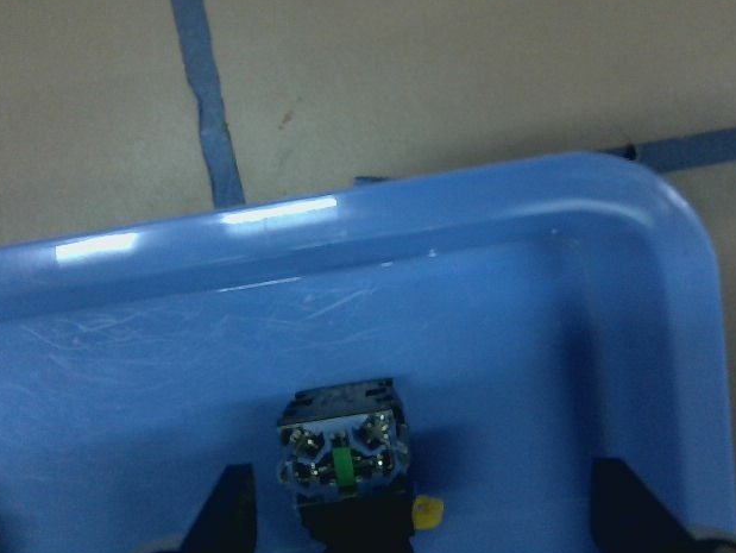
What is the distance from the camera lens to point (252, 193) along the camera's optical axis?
6.70 inches

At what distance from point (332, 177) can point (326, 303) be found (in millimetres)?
39

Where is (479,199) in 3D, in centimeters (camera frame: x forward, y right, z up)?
(13.8, 2.8, 1.9)

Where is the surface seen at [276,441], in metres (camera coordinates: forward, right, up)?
(0.177, -0.029, -0.053)

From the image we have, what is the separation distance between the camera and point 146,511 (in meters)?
0.183

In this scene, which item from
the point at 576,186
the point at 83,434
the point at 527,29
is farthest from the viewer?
the point at 83,434

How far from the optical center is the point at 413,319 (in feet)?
0.553

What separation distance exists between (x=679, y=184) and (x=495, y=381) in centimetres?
8.1

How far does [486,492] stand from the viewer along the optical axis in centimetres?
17.6

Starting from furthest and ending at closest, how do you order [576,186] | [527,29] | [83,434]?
[83,434]
[527,29]
[576,186]

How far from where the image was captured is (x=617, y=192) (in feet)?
0.449

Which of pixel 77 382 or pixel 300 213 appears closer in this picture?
pixel 300 213

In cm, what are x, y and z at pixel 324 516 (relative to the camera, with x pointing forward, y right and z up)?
(15.5, -1.2, -6.7)

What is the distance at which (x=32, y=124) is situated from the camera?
17.0cm

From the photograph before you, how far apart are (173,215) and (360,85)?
7.1cm

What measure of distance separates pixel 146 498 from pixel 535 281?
0.472 ft

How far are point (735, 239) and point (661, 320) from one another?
1.67 inches

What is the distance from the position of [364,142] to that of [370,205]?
0.034m

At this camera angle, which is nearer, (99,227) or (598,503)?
(598,503)

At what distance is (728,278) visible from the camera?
163mm

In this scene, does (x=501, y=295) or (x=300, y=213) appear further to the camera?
(x=501, y=295)

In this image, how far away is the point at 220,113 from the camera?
0.549 feet

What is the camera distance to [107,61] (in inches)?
6.60
